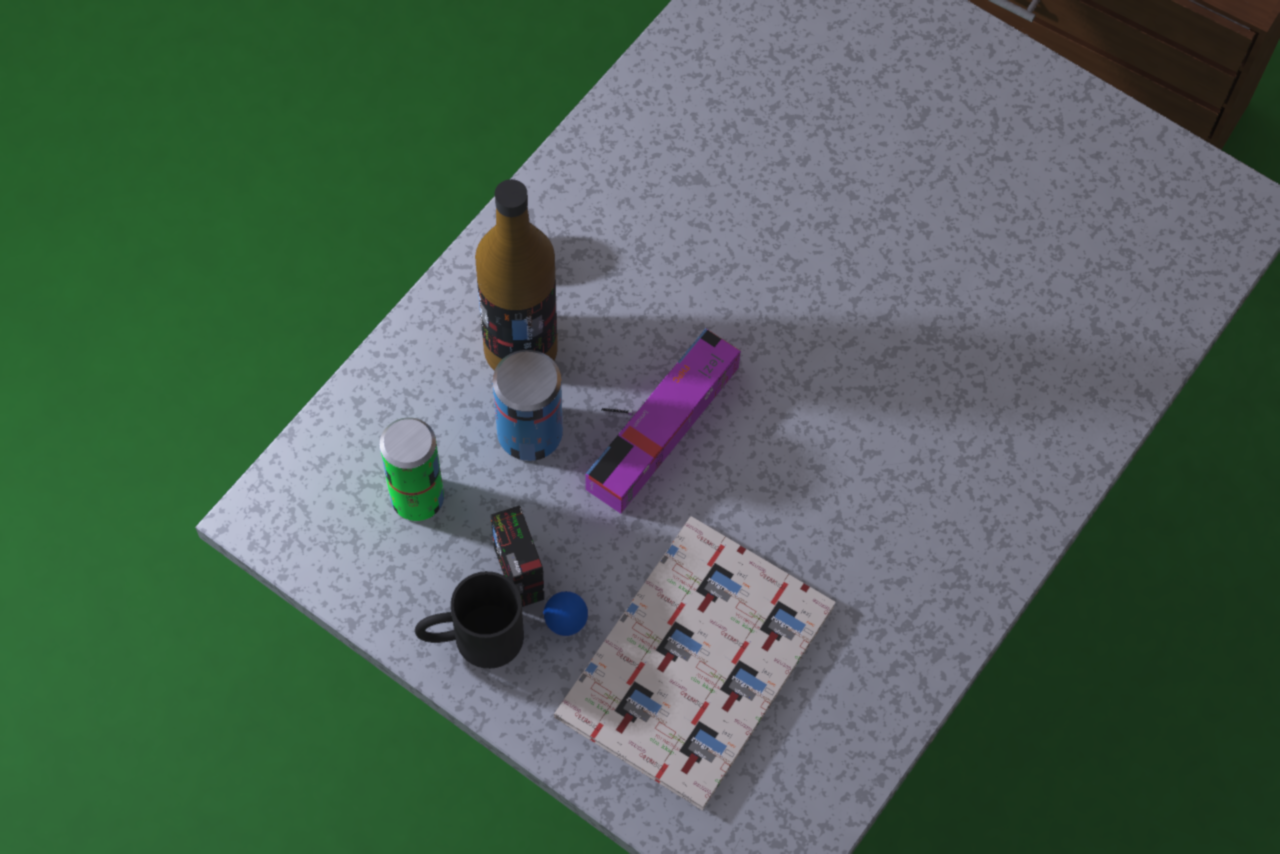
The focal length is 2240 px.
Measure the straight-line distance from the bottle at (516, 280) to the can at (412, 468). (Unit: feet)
0.7
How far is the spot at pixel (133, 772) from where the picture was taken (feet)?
9.0
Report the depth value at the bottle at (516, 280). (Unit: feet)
6.9
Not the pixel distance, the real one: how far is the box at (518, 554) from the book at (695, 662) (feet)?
0.7
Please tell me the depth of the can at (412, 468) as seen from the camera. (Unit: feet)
6.9
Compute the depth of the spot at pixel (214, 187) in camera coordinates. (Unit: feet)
10.2
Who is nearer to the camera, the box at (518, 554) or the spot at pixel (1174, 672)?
box at (518, 554)
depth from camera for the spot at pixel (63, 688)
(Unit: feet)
9.1
